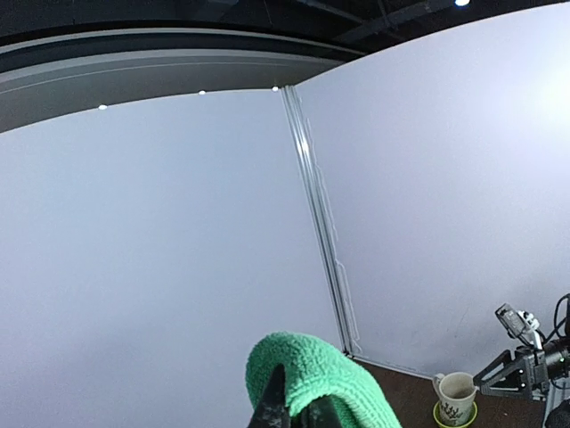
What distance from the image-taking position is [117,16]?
1.237 metres

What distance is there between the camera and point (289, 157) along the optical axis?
35.50 inches

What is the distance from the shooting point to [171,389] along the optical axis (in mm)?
608

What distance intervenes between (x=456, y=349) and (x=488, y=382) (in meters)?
0.496

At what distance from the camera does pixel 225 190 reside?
0.749m

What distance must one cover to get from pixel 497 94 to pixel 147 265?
2.817ft

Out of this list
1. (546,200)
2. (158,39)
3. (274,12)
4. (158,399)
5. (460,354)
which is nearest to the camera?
(546,200)

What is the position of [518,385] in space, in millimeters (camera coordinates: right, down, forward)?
(312, 224, 290)

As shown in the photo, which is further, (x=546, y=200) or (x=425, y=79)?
(x=425, y=79)

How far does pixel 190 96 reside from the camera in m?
0.685

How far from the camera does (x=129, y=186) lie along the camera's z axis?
0.584 meters

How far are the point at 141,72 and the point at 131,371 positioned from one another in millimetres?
1152

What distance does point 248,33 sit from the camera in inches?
62.91

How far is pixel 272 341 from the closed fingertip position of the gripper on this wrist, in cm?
1.5

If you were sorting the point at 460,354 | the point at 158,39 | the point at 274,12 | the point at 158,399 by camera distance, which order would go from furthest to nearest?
1. the point at 274,12
2. the point at 158,39
3. the point at 460,354
4. the point at 158,399

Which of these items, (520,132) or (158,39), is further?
(158,39)

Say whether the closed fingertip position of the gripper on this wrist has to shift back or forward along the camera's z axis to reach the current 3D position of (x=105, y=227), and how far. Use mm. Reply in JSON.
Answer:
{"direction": "forward", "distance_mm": 452}

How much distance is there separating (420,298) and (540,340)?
1.607ft

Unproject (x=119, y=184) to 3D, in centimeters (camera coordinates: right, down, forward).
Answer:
(-37.1, -8.4, 56.9)

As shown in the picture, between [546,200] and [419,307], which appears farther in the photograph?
[419,307]

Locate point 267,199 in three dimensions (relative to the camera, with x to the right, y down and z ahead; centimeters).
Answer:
(-6.9, -6.7, 83.9)

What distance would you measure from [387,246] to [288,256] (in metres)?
0.293

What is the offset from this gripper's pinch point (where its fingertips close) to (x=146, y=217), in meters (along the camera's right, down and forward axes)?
(-0.322, -0.066, 0.515)

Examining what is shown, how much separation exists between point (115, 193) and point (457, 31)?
845 mm

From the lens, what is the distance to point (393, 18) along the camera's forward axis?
232.9 cm

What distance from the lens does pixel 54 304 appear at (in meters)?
0.454

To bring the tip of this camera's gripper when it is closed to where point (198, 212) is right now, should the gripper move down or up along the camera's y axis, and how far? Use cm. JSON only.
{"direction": "up", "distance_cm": 7.8}
